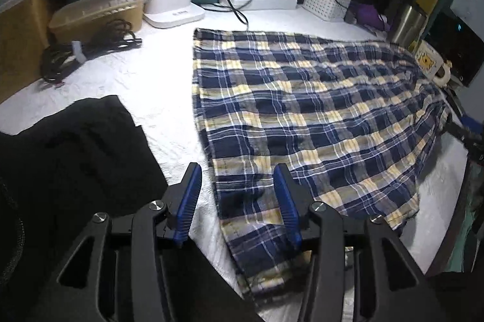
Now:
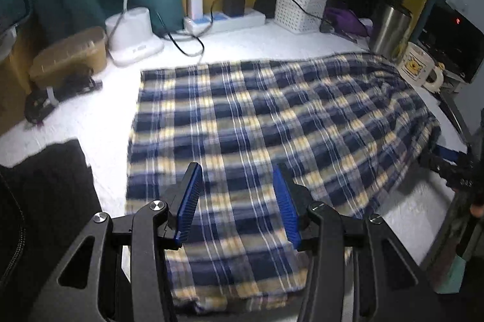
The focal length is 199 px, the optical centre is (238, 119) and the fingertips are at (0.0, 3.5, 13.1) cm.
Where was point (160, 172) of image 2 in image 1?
[248, 125]
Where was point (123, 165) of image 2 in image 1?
[192, 122]
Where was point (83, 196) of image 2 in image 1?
[136, 158]
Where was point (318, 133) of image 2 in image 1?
[373, 101]
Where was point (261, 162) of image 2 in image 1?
[336, 121]
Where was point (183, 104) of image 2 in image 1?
[249, 65]
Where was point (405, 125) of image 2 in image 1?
[431, 104]
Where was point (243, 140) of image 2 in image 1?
[317, 101]
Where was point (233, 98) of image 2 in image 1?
[295, 65]
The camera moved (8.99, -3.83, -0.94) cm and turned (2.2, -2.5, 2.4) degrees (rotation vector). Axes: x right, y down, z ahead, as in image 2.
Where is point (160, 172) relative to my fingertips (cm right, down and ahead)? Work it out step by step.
In image 1: (248, 125)
Lens distortion: small
Corrected for the turn = (248, 125) rotated by (-2.2, 2.5, -2.4) degrees = (257, 132)
Parallax in x = 257 - 160 = 97 px
Pixels from centre = 257 - 238 = 19 px
Depth = (focal length * move right - pixels from centre * move ahead) / parallax = (199 * 8.99 - 19 * (-0.94)) / 97 = (1789.01 - (-17.86)) / 97 = 1806.87 / 97 = 18.6 cm
Right of the camera ≈ -8.0 cm
Down from the camera ≈ 5.5 cm
Offset = (right, down, depth) - fingertips = (-8.0, 5.5, 18.6) - (0.0, 3.5, 13.1) = (-8.0, 2.0, 5.5) cm
Between the fingers? no
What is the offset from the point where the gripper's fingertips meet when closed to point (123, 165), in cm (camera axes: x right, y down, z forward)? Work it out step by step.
In image 1: (192, 122)
Lens distortion: too large to triangulate
Estimated depth ≈ 18.7 cm
Right of the camera ≈ -12.5 cm
Down from the camera ≈ 5.1 cm
Offset = (right, down, depth) - fingertips = (-12.5, 5.1, 18.7) - (0.0, 3.5, 13.1) = (-12.5, 1.6, 5.6) cm
Between the fingers? no
